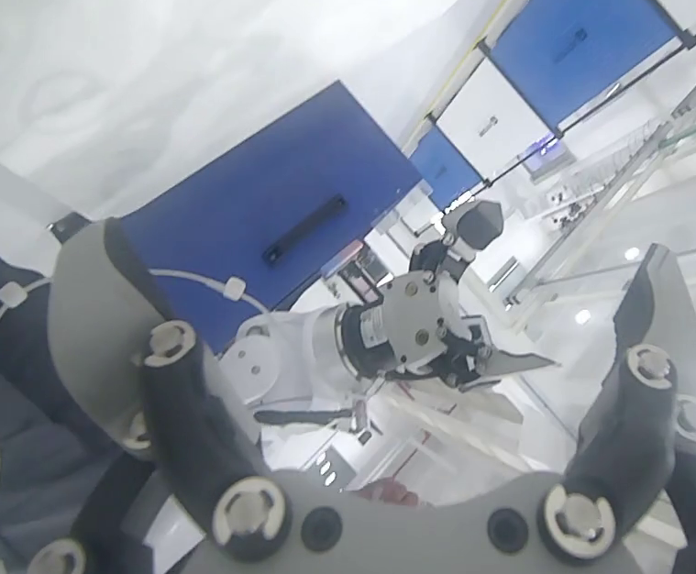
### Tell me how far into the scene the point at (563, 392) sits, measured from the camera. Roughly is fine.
Roughly 5.83 m

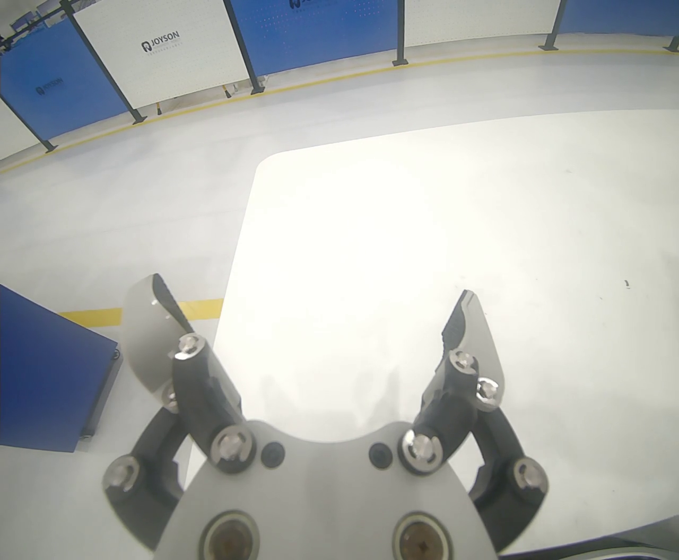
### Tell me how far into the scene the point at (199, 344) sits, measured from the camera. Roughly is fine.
Roughly 0.08 m

